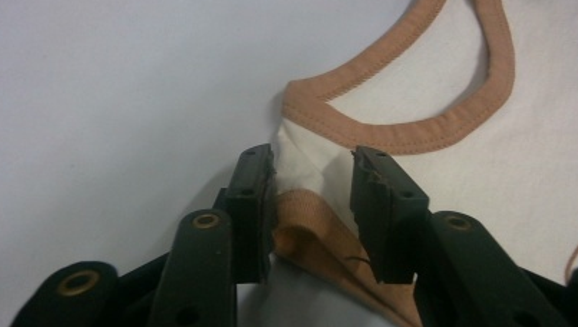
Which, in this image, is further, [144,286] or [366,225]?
[366,225]

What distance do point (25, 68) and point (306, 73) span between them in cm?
11.4

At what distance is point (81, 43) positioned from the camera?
128 mm

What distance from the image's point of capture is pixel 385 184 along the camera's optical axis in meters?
0.07

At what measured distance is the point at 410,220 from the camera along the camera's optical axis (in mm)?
71

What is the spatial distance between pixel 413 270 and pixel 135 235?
0.09 m

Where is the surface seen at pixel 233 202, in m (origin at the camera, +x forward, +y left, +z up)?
(0.070, 0.013, -0.009)

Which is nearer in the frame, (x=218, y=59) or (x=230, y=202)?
(x=230, y=202)

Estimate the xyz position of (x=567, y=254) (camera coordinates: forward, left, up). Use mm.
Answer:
(106, -94, -31)

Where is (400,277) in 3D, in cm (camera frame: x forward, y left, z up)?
(7.6, -2.7, -2.8)

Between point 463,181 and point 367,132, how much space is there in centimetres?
3.9

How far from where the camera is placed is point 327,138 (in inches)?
4.46

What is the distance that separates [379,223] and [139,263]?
0.249 ft

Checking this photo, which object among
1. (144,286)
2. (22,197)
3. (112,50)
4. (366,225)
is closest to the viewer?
(144,286)

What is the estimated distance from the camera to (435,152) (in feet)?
0.39

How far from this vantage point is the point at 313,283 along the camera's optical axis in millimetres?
100

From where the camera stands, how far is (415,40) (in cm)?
13.7

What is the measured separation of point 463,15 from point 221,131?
0.12m

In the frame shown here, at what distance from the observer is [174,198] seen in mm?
107

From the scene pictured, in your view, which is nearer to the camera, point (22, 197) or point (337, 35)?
point (22, 197)

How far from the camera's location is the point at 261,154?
3.56 inches

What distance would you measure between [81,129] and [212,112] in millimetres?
49

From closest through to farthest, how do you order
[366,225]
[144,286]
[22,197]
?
[144,286] → [366,225] → [22,197]
